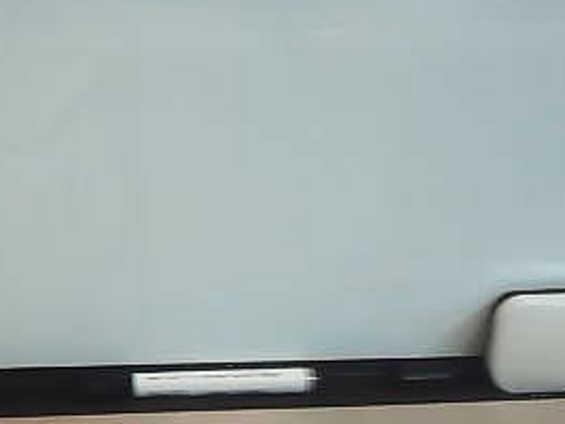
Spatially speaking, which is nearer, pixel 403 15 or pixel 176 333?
pixel 403 15

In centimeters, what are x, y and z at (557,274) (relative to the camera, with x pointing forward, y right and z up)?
(60.0, 16.2, -3.9)

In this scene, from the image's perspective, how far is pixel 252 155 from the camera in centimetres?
53.3

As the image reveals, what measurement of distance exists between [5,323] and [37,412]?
0.055 metres

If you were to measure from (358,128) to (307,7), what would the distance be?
7.2 centimetres

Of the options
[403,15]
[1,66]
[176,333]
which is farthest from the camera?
[176,333]

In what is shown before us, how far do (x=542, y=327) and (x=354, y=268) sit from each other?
114 millimetres

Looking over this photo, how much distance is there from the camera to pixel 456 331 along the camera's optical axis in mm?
602

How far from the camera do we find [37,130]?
1.648ft

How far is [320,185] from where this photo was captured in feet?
1.797

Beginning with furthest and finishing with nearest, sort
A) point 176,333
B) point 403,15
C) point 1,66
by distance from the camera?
1. point 176,333
2. point 403,15
3. point 1,66

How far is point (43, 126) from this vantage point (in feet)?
1.648

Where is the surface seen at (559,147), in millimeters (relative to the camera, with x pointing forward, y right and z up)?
(569, 153, 34)

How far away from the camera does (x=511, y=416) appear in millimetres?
1822

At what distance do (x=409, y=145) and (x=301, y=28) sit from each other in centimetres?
9.1

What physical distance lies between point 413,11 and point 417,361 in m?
0.209

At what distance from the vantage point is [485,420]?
1808mm

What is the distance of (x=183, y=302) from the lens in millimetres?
558

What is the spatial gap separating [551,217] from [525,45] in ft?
0.340

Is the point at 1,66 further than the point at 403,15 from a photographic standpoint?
No

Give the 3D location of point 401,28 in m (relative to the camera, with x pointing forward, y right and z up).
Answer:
(0.524, 0.060, 0.094)

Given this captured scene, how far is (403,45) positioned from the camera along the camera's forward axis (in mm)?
528
